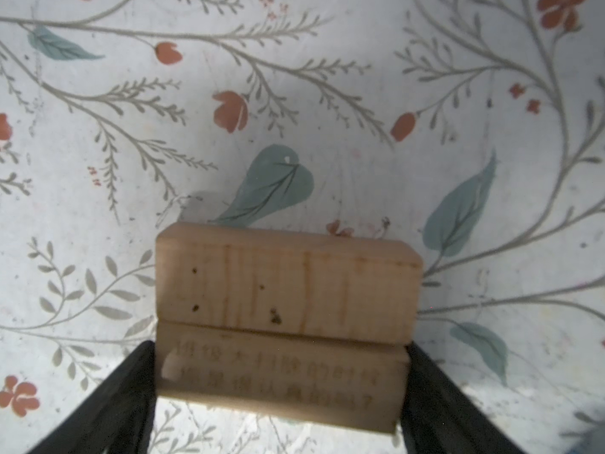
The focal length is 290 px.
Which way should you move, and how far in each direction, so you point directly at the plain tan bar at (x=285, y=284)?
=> 0 cm right / 3 cm up
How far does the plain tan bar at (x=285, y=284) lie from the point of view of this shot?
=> 8 cm
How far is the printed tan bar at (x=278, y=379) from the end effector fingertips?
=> 1 cm
